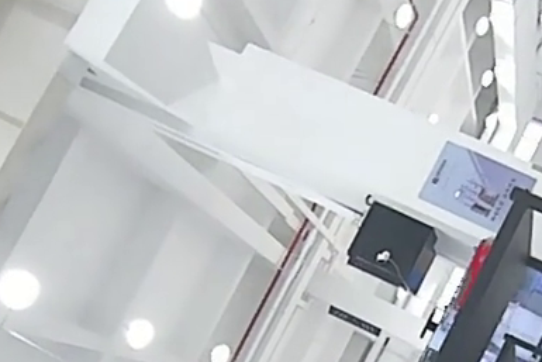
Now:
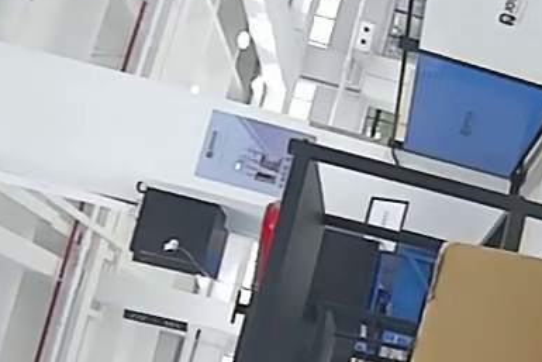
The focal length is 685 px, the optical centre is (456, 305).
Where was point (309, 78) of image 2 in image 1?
[540, 120]
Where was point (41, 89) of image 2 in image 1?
[307, 98]
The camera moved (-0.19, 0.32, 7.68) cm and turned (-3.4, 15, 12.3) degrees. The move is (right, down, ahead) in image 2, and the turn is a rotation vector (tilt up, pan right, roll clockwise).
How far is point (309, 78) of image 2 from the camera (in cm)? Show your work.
Same point in image 1: (540, 120)
Lens distortion: small
Without the rotation = (540, 120) rotated by (3.4, -15, -12.3) degrees = (314, 79)
Shift in x = 314 - 309 = 5 px, too small to triangulate
Depth ≈ 607.6 cm
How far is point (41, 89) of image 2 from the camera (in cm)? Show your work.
Same point in image 1: (307, 98)
Lens distortion: too large to triangulate
Depth ≈ 332.2 cm
